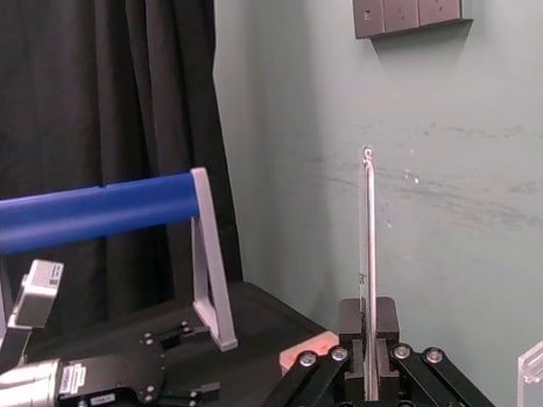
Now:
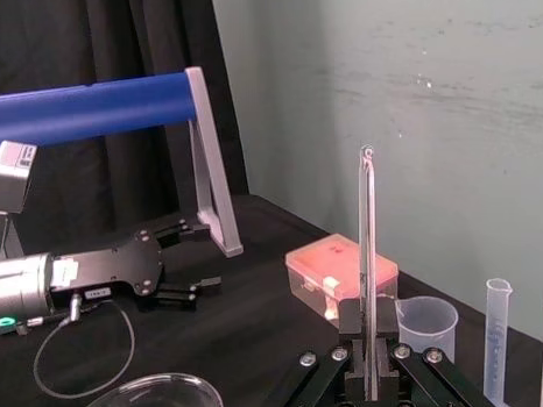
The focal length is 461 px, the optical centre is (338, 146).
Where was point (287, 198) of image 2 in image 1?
[278, 278]
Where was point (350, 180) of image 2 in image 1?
[341, 265]
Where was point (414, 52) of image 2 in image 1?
[402, 150]
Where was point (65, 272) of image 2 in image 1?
[73, 378]
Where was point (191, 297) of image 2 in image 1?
[192, 403]
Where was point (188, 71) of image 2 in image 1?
[193, 172]
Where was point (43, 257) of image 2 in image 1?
[55, 364]
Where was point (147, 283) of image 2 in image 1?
[150, 389]
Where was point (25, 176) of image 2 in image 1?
[53, 294]
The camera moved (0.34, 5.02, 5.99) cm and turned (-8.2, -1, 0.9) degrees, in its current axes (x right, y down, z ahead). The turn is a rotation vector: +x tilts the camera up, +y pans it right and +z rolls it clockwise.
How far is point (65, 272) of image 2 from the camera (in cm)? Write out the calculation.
Match in image 1: (73, 378)
Lens distortion: small
With the camera's turn undone = (73, 378) rotated by (8.2, 1, -0.9) degrees = (102, 302)
Parallax in x = 102 - 65 = 37 px
Pixels from centre = 102 - 338 = -236 px
Depth = (focal length * move right - pixels from centre * move ahead) / parallax = (461 * 0.34 - (-236) * 5.99) / 37 = (156.74 - (-1413.64)) / 37 = 1570.38 / 37 = 42.4 cm
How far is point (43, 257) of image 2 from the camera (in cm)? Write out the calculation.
Match in image 1: (55, 364)
Lens distortion: small
With the camera's turn undone = (55, 364) rotated by (8.2, 1, -0.9) degrees = (84, 290)
Parallax in x = 84 - 43 = 41 px
Pixels from centre = 84 - 338 = -254 px
Depth = (focal length * move right - pixels from centre * move ahead) / parallax = (461 * 0.34 - (-254) * 5.99) / 41 = (156.74 - (-1521.46)) / 41 = 1678.2 / 41 = 40.9 cm
